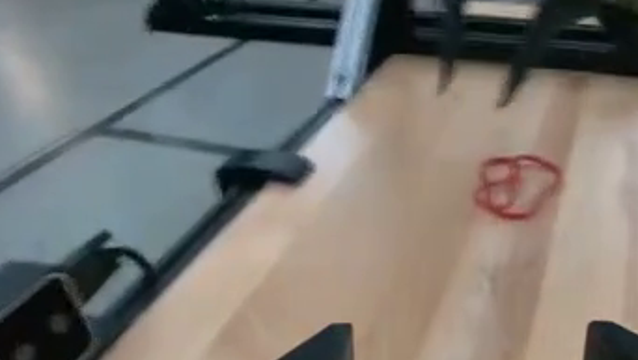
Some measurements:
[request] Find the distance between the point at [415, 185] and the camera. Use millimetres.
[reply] 389mm
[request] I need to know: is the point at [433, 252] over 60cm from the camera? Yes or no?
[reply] no
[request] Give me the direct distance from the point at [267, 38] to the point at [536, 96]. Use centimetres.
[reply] 29cm
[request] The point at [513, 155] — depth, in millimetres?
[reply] 409mm
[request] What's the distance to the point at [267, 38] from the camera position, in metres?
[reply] 0.65m
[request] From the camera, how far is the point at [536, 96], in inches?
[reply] 19in
